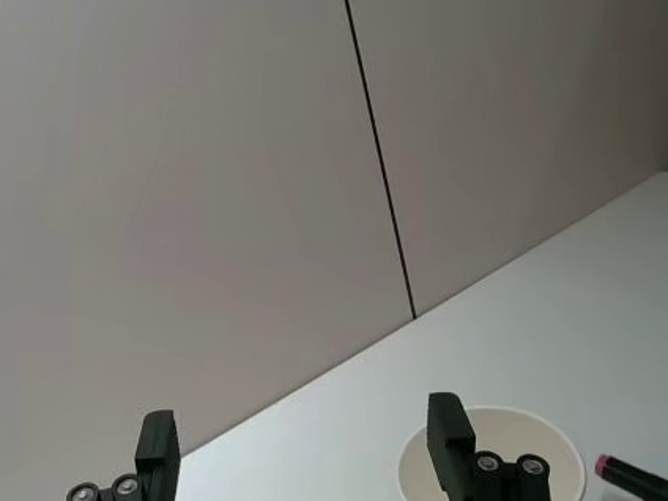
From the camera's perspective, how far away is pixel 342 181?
565mm

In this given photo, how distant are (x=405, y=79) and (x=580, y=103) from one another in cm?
25.7

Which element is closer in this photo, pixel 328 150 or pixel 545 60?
pixel 328 150

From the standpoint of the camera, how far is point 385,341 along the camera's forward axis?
2.066 ft

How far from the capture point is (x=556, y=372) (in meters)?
0.54

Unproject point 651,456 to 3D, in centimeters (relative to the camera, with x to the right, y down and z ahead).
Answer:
(21.4, 13.9, 44.8)

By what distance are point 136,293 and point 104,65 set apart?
0.17 m

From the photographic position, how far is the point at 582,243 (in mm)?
723

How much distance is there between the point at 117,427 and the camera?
1.617 feet

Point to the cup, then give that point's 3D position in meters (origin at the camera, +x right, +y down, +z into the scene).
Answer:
(569, 492), at (0.107, 0.111, 0.300)

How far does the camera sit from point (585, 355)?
1.822 ft

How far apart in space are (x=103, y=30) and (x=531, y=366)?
440 mm

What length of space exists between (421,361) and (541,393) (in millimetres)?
110

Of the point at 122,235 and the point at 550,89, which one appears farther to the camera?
the point at 550,89

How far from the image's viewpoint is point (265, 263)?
537 millimetres

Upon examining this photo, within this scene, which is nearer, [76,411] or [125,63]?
[125,63]

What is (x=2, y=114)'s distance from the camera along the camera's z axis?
0.39 meters

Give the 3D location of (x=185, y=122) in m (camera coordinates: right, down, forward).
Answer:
(-0.115, -0.099, 0.468)
